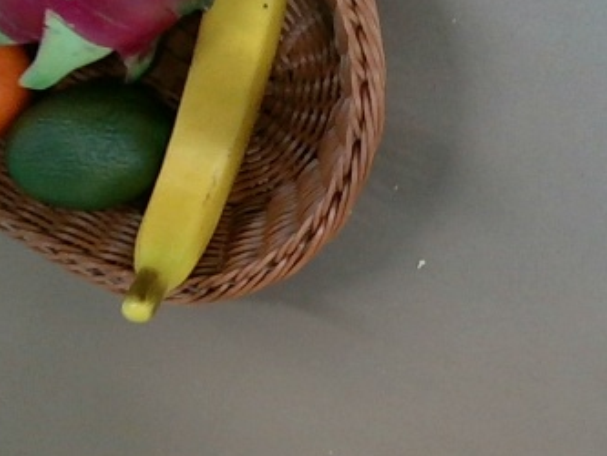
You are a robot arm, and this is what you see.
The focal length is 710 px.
Q1. How much distance separates the camera from the point at (x=274, y=436) in centimeters? A rough figure will do.
A1. roughly 49 centimeters

Q2. Let me know whether the point at (x=565, y=321) is farther from the camera than 30 centimeters. Write 1 for yes and 0 for no.
A2. 1

Q3. From the camera's point of view, is the point at (x=290, y=323) more than 35 centimeters away? Write 1 for yes and 0 for no.
A3. 1

Q4. Give me the depth of the point at (x=183, y=398). Measure in centimeters. A rough figure will do.
A4. roughly 50 centimeters

